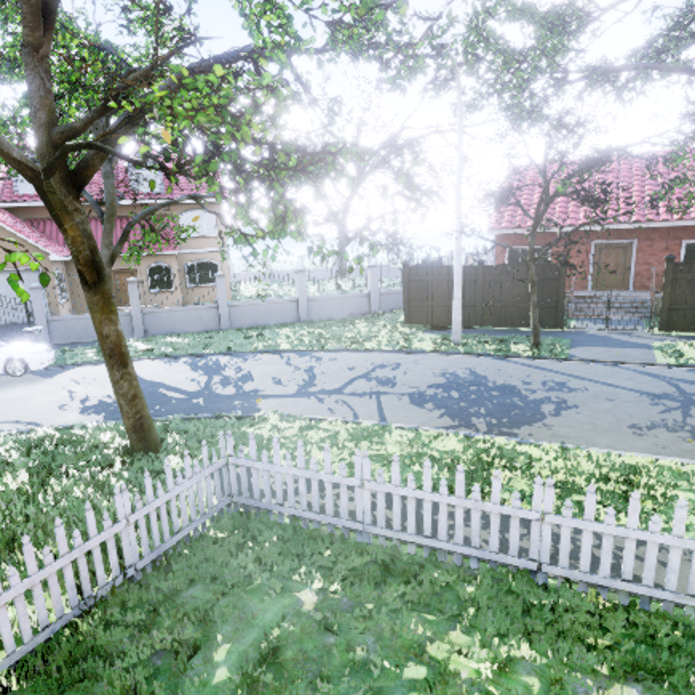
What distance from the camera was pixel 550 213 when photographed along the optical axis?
24049 mm

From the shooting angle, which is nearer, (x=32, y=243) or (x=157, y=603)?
(x=157, y=603)

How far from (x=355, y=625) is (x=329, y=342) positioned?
14.8 metres

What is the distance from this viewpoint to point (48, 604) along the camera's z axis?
5.06m

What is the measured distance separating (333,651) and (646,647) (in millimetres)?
2759

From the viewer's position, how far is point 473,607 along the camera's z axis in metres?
4.89

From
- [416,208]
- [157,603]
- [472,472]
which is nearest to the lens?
[157,603]

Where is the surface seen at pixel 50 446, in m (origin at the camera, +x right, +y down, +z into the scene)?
(-5.60, 1.88, 9.35)

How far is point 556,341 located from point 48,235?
26.4 meters

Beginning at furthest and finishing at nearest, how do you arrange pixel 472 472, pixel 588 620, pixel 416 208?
1. pixel 472 472
2. pixel 416 208
3. pixel 588 620

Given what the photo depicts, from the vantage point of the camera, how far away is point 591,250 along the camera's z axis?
23.4m

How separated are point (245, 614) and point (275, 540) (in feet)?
4.88

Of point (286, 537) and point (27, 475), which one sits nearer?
point (286, 537)

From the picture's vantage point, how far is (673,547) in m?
4.76

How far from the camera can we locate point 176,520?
6035mm

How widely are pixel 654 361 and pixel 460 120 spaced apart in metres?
9.15

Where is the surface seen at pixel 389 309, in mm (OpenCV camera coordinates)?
(2050, -1866, 25926)

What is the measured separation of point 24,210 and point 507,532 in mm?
31400

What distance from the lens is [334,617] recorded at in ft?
15.7

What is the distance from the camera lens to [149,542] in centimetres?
618

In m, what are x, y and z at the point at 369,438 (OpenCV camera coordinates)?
(0.42, 1.78, 9.81)

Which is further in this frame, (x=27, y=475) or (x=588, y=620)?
(x=27, y=475)

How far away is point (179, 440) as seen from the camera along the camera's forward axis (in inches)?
385
